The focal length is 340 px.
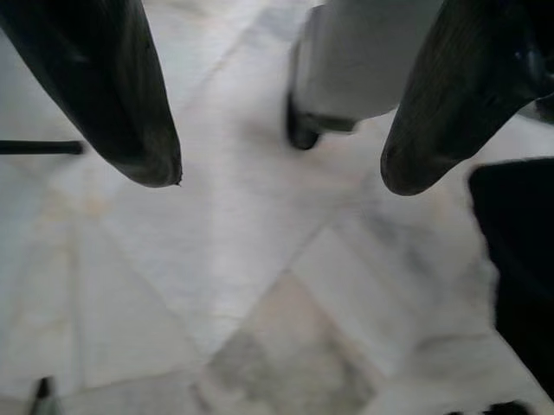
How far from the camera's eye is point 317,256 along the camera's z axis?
633 mm

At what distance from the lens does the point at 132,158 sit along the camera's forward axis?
7.6cm

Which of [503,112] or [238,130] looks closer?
[503,112]

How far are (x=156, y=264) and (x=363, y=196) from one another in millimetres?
398

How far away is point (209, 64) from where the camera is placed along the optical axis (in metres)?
0.585

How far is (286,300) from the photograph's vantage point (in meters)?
0.636

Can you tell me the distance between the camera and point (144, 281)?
0.613 m

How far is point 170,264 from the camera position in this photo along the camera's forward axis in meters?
0.615

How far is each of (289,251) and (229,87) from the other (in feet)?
1.011

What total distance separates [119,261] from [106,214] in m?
0.085

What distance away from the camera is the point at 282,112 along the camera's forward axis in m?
0.618

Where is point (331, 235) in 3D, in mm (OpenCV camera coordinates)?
(102, 40, 633)

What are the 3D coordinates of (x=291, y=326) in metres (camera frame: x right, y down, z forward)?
(0.029, 0.210, 0.640)

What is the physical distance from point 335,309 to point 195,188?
1.122 feet

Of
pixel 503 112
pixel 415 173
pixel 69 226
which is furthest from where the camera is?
pixel 69 226

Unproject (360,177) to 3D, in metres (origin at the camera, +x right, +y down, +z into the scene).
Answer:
(0.158, -0.067, 0.641)

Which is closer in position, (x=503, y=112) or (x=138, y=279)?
(x=503, y=112)

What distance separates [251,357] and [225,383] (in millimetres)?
70

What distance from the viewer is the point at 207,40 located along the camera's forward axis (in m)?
0.579

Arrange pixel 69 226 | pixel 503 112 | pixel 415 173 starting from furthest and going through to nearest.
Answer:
pixel 69 226, pixel 415 173, pixel 503 112

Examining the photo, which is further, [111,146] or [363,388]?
[363,388]

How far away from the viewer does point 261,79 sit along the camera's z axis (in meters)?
0.600

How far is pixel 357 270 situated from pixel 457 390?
1.347 ft
